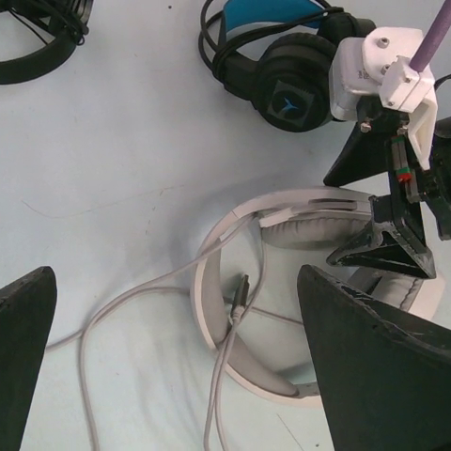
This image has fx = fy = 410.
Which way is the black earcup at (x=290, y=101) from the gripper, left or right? Right.
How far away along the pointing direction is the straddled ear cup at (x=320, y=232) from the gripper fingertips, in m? About 0.138m.
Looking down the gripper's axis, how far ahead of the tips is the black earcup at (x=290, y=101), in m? About 0.278m.
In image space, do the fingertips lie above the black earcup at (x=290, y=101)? No.
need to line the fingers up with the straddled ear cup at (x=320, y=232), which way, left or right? Right.
